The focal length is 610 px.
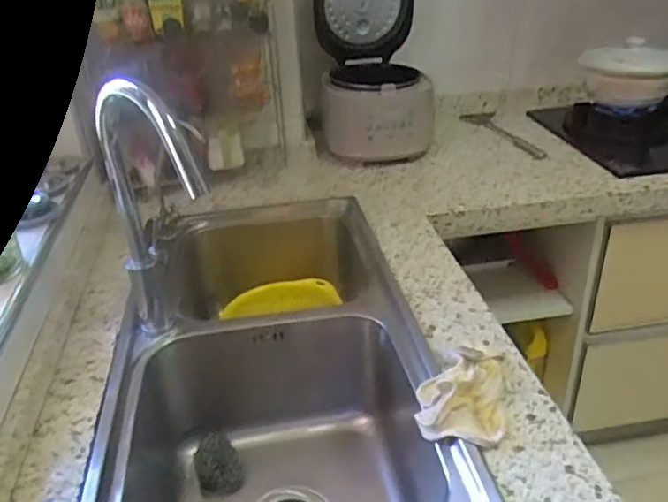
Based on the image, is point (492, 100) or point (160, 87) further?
point (492, 100)

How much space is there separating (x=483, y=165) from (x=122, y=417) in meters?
0.885

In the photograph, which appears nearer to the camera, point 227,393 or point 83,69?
point 227,393

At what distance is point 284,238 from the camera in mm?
1123

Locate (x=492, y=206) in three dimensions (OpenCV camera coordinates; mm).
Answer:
(295, -83, 1129)

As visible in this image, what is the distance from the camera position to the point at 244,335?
84.9cm

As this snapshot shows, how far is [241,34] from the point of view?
1.056m

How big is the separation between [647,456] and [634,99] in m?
0.863

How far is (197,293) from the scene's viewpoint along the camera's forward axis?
3.610 feet

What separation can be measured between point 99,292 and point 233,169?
0.424 meters

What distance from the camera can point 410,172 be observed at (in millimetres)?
1256

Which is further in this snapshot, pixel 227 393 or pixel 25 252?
pixel 227 393

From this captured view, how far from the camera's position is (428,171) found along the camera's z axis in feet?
4.183

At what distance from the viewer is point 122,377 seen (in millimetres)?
739

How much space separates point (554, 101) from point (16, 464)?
1418 mm

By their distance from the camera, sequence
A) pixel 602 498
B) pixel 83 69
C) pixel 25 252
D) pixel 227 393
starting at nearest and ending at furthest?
pixel 602 498 < pixel 25 252 < pixel 227 393 < pixel 83 69

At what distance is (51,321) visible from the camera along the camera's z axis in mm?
793

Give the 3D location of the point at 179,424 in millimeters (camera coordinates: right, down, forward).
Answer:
(-220, 248, 865)

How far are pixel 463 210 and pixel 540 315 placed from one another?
0.424m

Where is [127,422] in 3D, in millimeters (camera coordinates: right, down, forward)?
(-230, 190, 674)

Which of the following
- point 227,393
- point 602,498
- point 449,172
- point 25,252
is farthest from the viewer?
point 449,172

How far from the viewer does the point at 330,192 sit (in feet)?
3.947

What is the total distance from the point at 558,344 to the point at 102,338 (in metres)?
1.053
